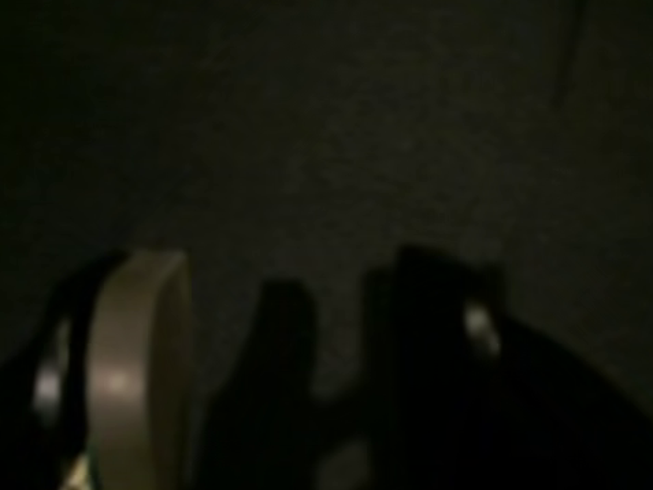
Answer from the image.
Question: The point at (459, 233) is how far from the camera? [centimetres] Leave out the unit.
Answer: 22.2

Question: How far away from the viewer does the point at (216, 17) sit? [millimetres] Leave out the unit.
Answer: 247

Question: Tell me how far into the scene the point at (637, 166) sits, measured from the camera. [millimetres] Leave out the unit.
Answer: 230

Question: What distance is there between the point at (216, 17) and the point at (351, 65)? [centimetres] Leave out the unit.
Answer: 4.6

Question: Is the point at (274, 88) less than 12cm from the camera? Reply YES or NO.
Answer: NO

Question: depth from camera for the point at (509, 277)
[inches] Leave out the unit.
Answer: 8.6

